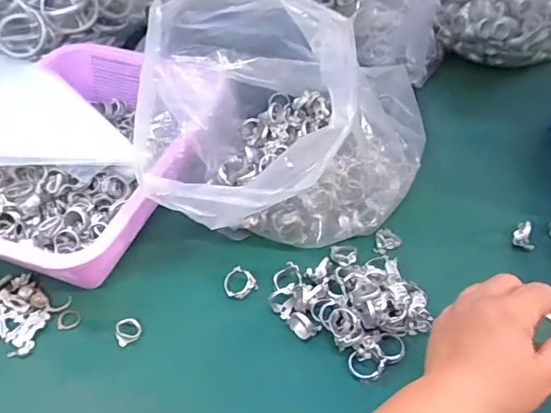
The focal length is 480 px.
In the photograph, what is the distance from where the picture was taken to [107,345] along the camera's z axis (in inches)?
15.49

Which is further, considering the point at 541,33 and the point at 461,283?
the point at 541,33

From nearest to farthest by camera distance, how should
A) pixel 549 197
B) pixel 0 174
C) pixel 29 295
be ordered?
pixel 29 295
pixel 0 174
pixel 549 197

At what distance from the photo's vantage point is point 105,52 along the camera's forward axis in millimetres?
582

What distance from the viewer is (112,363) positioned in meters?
0.39

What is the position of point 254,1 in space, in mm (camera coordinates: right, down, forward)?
(-18, -173, 415)

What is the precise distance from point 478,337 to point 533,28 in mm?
479

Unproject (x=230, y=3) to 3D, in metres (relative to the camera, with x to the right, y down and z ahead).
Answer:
(-0.039, -0.174, 0.422)

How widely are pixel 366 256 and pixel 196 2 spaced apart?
11.02 inches

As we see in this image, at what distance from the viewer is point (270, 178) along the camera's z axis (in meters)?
0.38

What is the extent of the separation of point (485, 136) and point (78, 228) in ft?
1.66

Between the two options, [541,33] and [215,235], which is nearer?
[215,235]

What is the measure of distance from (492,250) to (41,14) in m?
0.58

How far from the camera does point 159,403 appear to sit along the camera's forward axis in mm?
368

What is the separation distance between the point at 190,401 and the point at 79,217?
200 millimetres

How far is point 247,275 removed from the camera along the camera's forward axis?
43.3 cm

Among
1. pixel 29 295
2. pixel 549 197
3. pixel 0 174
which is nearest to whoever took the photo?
pixel 29 295

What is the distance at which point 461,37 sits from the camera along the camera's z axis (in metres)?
0.67

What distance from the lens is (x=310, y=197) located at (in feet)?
1.53

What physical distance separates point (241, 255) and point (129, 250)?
10.6cm

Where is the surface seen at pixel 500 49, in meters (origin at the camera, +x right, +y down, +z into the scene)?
(0.287, -0.200, 0.636)

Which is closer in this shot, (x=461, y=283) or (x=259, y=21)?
(x=259, y=21)

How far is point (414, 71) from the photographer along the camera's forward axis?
64.7 centimetres
